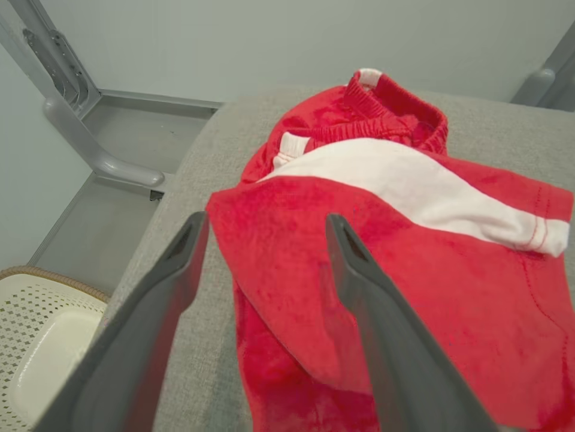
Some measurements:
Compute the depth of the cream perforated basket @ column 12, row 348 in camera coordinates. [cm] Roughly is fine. about 44 cm
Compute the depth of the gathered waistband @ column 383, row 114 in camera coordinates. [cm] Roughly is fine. about 20 cm
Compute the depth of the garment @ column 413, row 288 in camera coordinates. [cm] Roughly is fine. about 14 cm
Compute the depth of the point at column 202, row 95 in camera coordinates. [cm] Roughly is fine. about 66 cm
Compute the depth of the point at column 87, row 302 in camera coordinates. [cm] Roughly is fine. about 42 cm
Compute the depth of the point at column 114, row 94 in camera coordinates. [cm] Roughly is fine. about 72 cm
